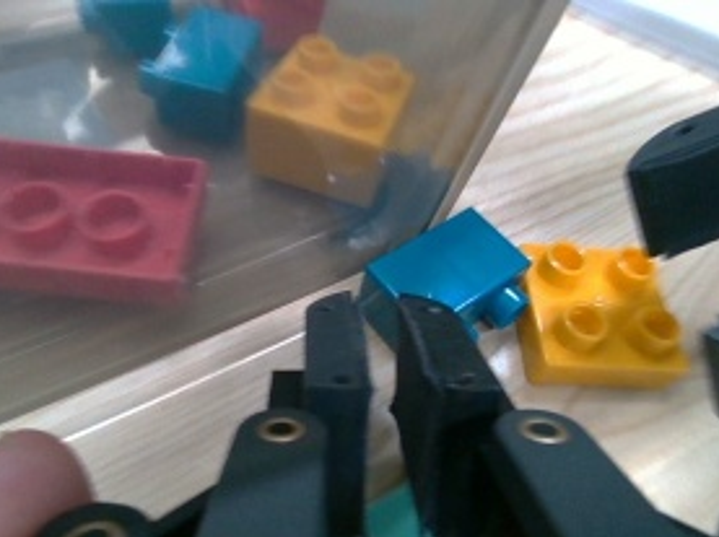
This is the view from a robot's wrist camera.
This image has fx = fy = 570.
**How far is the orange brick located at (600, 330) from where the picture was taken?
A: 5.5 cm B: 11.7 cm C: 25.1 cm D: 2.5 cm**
B

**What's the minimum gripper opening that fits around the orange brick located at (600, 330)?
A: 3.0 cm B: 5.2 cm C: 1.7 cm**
A

